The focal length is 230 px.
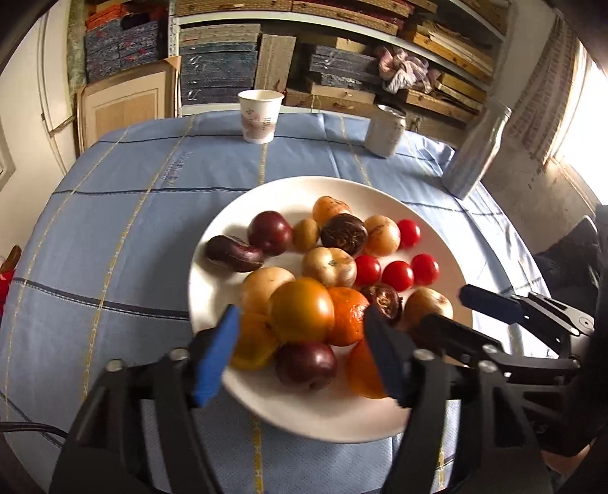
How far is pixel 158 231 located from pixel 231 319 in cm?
17.8

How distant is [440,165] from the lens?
0.438 m

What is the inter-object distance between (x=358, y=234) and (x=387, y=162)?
262 mm

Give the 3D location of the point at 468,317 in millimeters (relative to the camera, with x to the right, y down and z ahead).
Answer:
(159, 62, 173)

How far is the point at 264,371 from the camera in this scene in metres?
0.144

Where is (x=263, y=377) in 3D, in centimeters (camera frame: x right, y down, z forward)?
(-2.5, 8.6, 14.0)

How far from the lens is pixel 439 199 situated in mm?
346

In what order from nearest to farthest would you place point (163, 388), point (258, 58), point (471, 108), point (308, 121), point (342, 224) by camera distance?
point (163, 388) → point (342, 224) → point (308, 121) → point (258, 58) → point (471, 108)

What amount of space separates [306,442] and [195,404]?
0.121 meters

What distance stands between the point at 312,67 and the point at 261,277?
46.57 inches

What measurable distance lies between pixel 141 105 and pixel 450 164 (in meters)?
1.259

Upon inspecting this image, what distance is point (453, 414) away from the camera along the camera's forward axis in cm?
14.4

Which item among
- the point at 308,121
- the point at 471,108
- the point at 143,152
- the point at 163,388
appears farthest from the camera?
the point at 471,108

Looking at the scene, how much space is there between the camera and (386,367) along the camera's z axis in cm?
7.8

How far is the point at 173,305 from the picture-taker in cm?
17.8

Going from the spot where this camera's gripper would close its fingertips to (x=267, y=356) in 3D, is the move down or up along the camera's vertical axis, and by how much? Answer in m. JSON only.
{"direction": "down", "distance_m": 0.030}

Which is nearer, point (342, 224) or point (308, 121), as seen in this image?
point (342, 224)

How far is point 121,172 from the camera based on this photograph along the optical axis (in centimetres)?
27.5

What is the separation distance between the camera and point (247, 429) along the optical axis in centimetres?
12.9

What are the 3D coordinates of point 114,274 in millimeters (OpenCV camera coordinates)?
(-187, 24, 180)

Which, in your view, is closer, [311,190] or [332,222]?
[332,222]

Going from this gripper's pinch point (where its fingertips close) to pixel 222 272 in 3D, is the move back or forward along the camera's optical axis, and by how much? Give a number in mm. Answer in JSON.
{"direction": "forward", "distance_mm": 53}

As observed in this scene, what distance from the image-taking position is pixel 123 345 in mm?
145

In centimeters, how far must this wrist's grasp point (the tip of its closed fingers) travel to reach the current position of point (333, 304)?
2.5

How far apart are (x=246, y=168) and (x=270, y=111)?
106 mm

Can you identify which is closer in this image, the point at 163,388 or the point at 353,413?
the point at 163,388

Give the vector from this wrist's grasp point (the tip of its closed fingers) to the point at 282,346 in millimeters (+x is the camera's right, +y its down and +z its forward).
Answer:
(-11, 24, 4)
